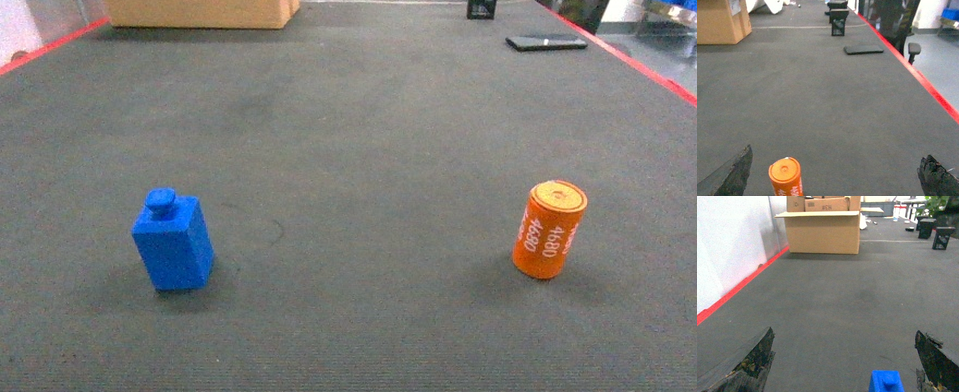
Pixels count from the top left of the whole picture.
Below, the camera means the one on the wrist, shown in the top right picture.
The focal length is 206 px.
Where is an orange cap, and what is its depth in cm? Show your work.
Location: (786, 184)
Endpoints: (773, 188), (801, 181)
Size in pixels = sqrt((801 - 773)^2 + (188 - 181)^2) = 29 px
True size: about 4.0 cm
Distance from the camera = focal length * true size / size in pixels = 206 * 4.0 / 29 = 28.4 cm
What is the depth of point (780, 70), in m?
0.791
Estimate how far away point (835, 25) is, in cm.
112.7
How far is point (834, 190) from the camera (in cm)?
35.3
